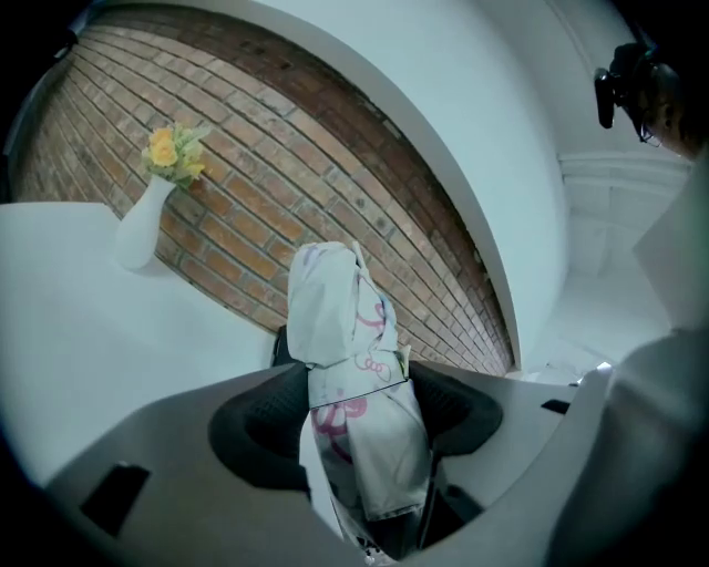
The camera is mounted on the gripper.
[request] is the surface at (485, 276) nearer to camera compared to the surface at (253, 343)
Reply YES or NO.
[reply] NO
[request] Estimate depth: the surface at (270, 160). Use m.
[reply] 0.321 m
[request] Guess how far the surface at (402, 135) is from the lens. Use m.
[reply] 0.395 m
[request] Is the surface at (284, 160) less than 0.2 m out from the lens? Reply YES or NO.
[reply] NO
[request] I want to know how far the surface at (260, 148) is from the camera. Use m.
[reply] 0.304 m
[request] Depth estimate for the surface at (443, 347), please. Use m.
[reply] 0.736 m
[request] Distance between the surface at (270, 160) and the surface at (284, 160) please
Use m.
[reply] 0.032 m
